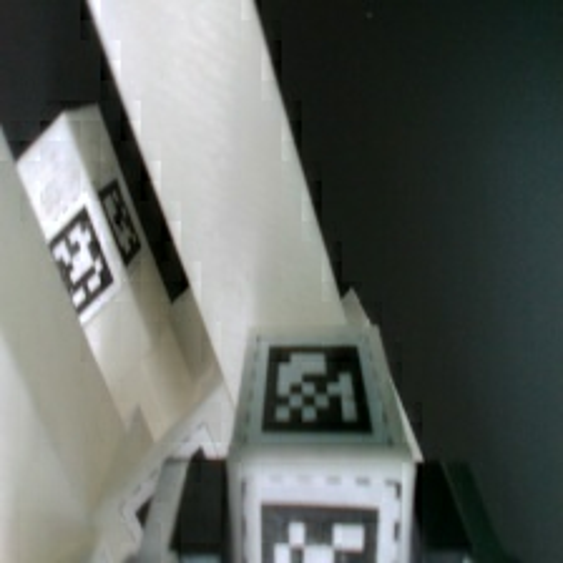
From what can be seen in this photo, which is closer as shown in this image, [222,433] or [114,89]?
[222,433]

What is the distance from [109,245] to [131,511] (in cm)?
8.1

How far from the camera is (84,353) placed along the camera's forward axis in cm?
11.8

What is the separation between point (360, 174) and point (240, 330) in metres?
0.112

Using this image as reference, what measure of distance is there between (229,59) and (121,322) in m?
0.100

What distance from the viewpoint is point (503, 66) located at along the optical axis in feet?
0.619

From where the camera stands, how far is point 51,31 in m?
0.172

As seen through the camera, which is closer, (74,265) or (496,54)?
(74,265)

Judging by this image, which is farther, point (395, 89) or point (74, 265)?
point (395, 89)

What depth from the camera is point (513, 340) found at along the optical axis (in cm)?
20.9

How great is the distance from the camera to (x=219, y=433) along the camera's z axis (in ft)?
0.320

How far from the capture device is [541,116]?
0.635ft

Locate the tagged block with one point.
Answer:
[315, 403]

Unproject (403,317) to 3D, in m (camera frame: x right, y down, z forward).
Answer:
(0.060, 0.012, 0.203)

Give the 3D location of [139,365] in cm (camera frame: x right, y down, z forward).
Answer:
(-6.0, 2.1, 16.5)

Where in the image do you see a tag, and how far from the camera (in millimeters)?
(89,252), 158 millimeters

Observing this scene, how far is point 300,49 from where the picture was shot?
0.592ft

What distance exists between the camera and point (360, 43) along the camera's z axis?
0.182m
